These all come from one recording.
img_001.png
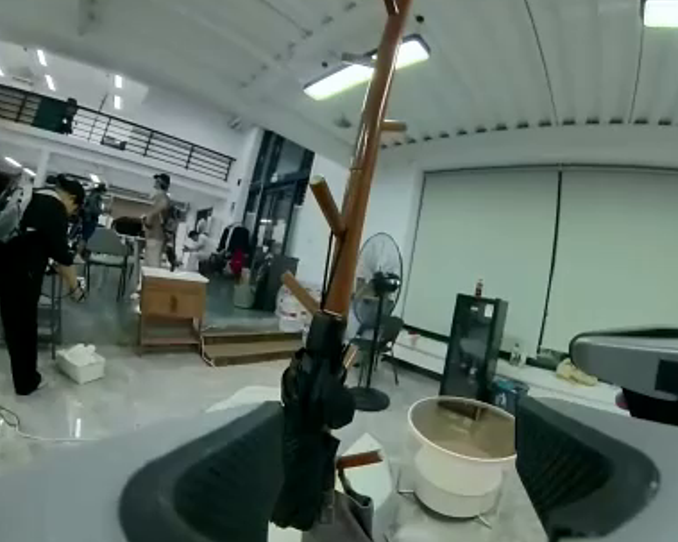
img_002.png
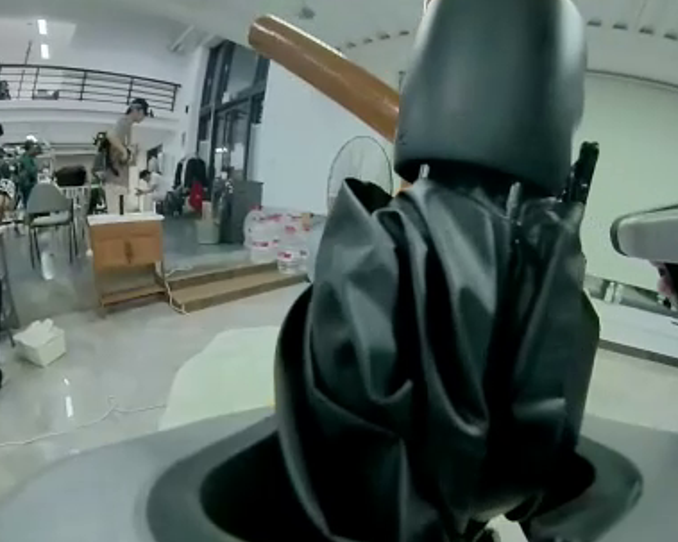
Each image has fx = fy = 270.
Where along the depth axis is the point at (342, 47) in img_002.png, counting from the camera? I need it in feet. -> 9.5
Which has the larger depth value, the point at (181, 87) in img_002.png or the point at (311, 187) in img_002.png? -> point at (181, 87) in img_002.png
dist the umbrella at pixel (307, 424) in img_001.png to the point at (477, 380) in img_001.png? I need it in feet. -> 7.4
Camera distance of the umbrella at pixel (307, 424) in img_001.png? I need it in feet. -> 0.9
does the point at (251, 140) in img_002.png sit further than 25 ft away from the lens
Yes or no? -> No.
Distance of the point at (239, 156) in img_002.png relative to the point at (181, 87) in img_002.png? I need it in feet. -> 11.1
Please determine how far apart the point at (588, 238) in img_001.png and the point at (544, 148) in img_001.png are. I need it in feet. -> 3.5
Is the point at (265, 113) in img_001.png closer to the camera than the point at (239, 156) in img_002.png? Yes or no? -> Yes.
